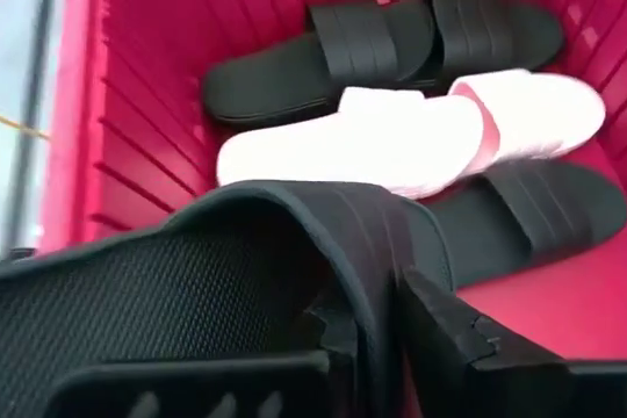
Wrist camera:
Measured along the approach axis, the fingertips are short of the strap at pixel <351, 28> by 30.1cm.
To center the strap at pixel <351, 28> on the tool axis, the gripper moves 0.8cm to the left and 9.9cm up.
